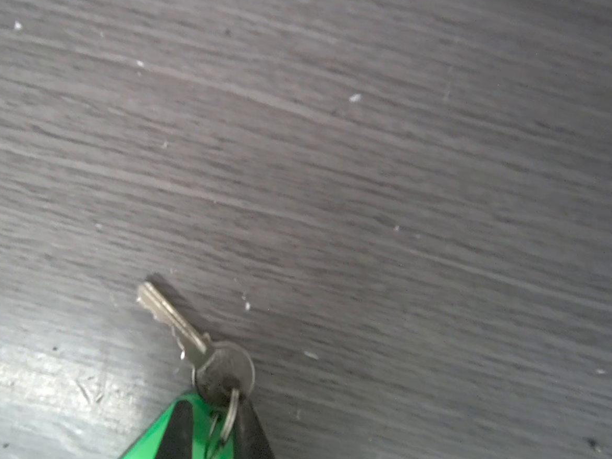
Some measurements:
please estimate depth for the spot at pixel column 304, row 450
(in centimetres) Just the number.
10.3
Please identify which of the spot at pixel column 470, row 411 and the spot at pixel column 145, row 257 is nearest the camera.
spot at pixel column 145, row 257
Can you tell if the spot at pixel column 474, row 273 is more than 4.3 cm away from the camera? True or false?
true
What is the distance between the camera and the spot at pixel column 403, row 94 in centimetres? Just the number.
9.7
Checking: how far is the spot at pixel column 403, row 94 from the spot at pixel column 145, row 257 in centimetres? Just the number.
7.9
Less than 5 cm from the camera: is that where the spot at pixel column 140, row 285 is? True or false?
false
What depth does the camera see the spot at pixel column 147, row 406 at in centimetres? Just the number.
9.3
